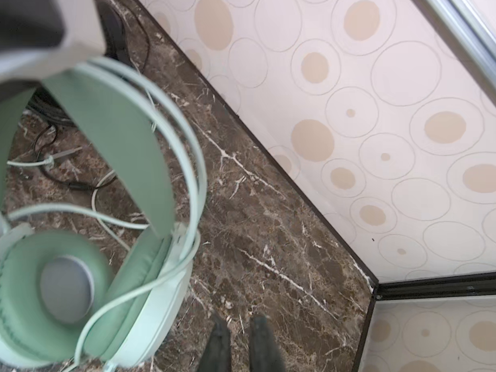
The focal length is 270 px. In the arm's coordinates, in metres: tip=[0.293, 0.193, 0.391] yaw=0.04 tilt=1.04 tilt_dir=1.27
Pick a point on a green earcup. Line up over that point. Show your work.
Green earcup: at (30, 326)
Spot straight below the gripper: (151, 329)
Offset right in the image ≈ -0.073 m
Offset up in the image ≈ 0.003 m
Image right, in the arm's axes = (cos(yaw), sin(yaw)) = (cos(0.04), sin(0.04)) = (0.999, 0.040)
Image up, in the arm's axes = (-sin(yaw), cos(yaw)) = (-0.040, 0.999)
Move = offset right × image right + offset up × image up = -0.073 × (0.999, 0.040) + 0.003 × (-0.040, 0.999) = (-0.073, 0.000) m
New position = tip + move = (0.293, 0.193) + (-0.073, 0.000) = (0.220, 0.193) m
Length of the move = √((-0.073)² + 0.000²) = 0.073 m
Lined up to begin with (within 0.02 m)? 0.073 ≥ 0.02, so no
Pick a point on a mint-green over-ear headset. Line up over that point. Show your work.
Mint-green over-ear headset: at (57, 310)
Spot straight below the gripper: (151, 329)
Offset right in the image ≈ -0.061 m
Offset up in the image ≈ 0.013 m
Image right, in the arm's axes = (cos(yaw), sin(yaw)) = (cos(0.04), sin(0.04)) = (0.999, 0.040)
Image up, in the arm's axes = (-sin(yaw), cos(yaw)) = (-0.040, 0.999)
Move = offset right × image right + offset up × image up = -0.061 × (0.999, 0.040) + 0.013 × (-0.040, 0.999) = (-0.061, 0.011) m
New position = tip + move = (0.293, 0.193) + (-0.061, 0.011) = (0.232, 0.204) m
Length of the move = √((-0.061)² + 0.011²) = 0.062 m
Lined up to begin with (within 0.02 m)? 0.062 ≥ 0.02, so no
